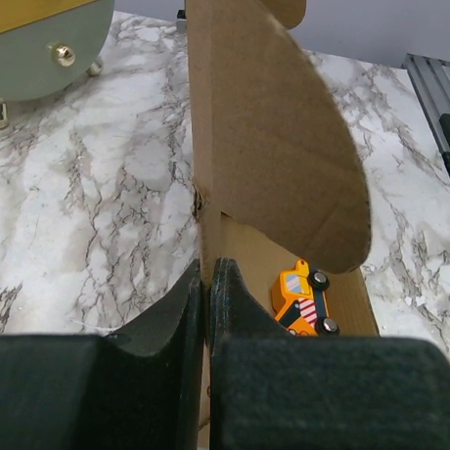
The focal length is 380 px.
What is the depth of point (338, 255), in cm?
10.8
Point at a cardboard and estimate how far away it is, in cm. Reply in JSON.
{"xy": [280, 181], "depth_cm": 10.3}
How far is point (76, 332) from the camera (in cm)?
25.3
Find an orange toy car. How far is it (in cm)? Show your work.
Pixel: (299, 302)
Edges: (272, 306), (324, 295)
Size in pixels = √((324 - 272)² + (306 - 295)²) = 53 px
Real size ≈ 3.8 cm
Depth = focal length · real size / size in pixels = 380 · 3.8 / 53 = 27.2 cm
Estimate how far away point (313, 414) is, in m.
0.03
